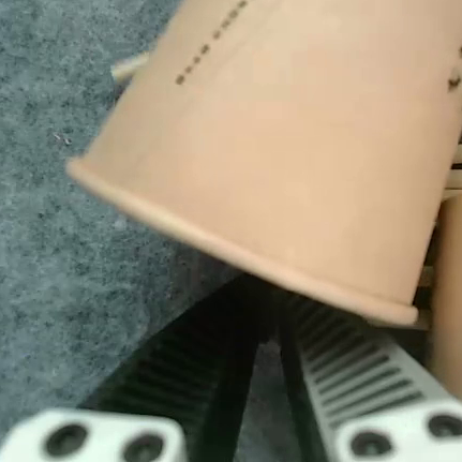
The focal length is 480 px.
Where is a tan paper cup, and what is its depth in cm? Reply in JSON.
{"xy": [282, 135], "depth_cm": 7.2}
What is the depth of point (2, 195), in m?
0.149
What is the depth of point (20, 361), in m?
0.142
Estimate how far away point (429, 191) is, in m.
0.086
